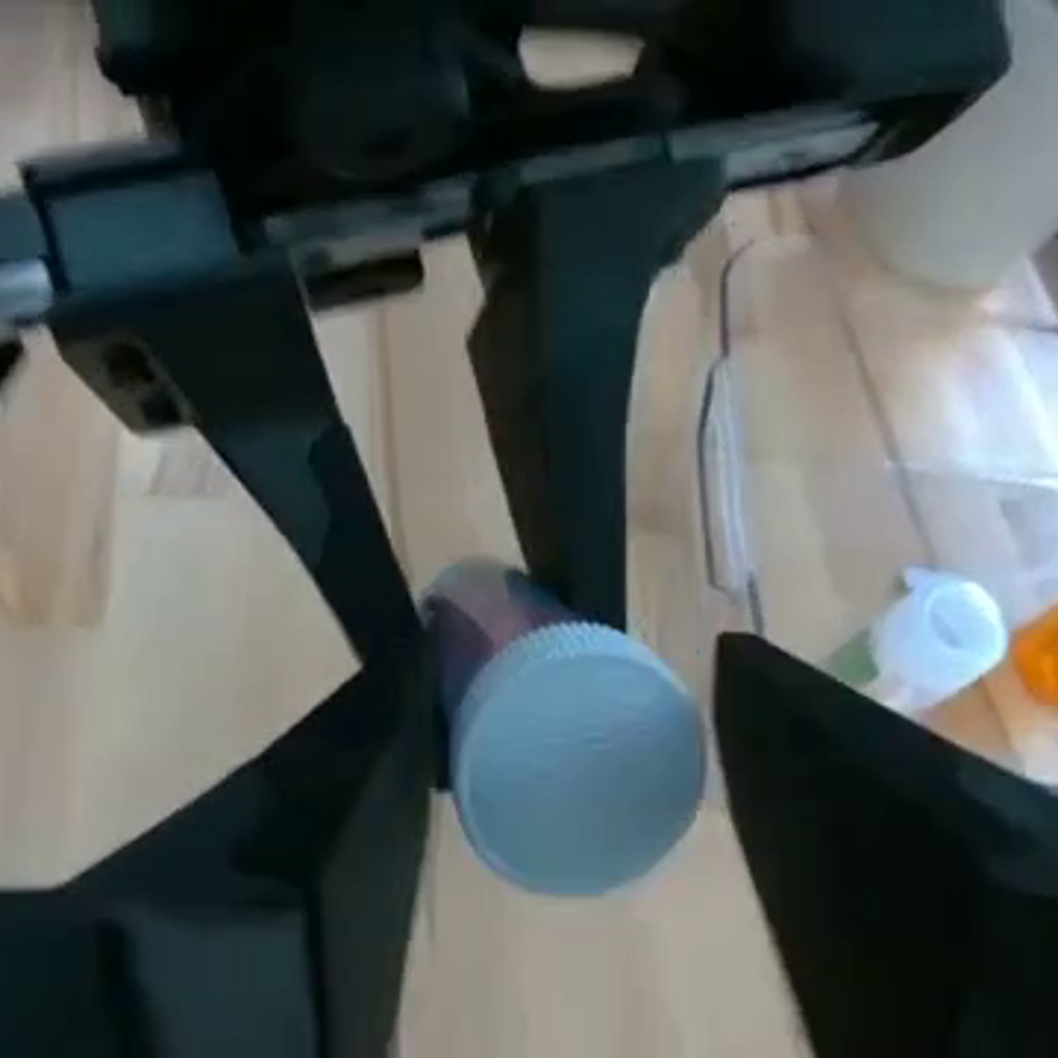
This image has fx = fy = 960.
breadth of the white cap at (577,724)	2.6 cm
